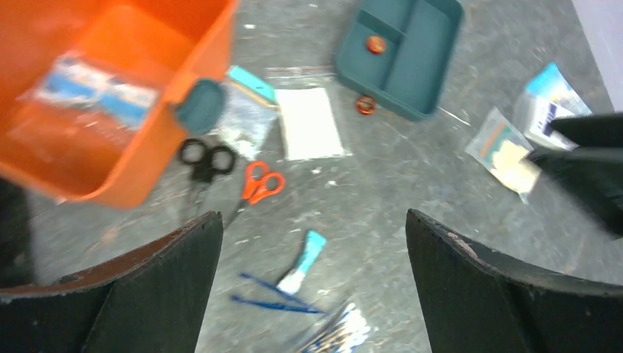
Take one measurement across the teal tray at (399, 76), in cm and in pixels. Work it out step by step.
Physical span ≈ 15.7 cm
Edges: (346, 34), (447, 64)
Span in the image = √((447 - 346)² + (64 - 34)²) = 105 px
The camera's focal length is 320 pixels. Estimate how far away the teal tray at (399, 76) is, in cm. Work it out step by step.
Depth = focal length · physical span / span in the image = 320 · 15.7 / 105 = 47.8 cm
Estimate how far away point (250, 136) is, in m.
0.366
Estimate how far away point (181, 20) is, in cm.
34.6
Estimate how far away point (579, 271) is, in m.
0.485
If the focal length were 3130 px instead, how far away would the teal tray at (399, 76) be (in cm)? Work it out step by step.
Depth = focal length · physical span / span in the image = 3130 · 15.7 / 105 = 468.0 cm
